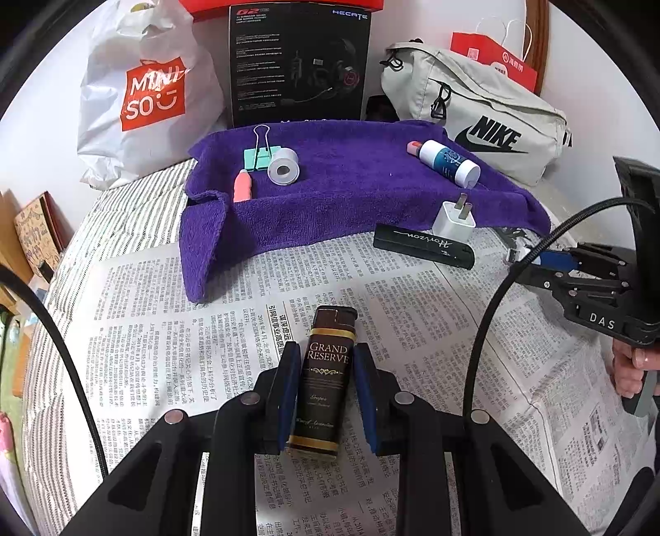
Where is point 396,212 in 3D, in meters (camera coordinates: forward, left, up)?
(0.179, -0.053, 0.056)

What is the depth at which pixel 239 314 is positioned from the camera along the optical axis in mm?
140

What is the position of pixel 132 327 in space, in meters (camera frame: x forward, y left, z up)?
(0.125, 0.123, -0.026)

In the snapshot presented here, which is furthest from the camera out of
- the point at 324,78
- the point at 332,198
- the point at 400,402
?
the point at 324,78

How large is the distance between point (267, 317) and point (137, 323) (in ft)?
0.29

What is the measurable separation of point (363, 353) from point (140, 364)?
0.406ft

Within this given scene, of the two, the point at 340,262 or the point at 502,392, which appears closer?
the point at 502,392

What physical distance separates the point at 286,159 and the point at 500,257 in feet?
0.70

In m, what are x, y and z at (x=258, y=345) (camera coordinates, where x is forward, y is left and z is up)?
(0.129, 0.036, -0.031)

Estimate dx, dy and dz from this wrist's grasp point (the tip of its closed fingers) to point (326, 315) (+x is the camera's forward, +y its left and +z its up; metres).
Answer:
(0.001, -0.001, 0.020)

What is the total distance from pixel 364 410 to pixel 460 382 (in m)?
0.07

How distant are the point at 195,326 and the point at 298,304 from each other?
6.3 cm

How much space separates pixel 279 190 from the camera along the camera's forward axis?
220 mm

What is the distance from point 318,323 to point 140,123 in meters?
0.32

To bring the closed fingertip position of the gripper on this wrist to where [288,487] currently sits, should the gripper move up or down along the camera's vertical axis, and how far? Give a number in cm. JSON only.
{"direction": "down", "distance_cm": 5.1}

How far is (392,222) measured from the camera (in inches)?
7.31

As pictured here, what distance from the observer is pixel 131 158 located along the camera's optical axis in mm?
229

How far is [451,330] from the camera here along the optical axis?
0.14 m

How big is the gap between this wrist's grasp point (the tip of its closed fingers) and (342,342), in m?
0.01

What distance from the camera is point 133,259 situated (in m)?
0.16

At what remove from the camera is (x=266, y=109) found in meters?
0.31

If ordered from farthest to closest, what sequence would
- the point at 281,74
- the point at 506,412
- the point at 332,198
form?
1. the point at 281,74
2. the point at 332,198
3. the point at 506,412

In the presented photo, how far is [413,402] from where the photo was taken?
0.07 m

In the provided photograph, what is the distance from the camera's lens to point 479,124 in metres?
0.28

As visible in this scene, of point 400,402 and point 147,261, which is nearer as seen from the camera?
point 400,402

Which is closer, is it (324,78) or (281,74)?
(281,74)

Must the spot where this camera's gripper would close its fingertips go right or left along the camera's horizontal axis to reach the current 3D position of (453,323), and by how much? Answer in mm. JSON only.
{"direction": "right", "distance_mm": 80}
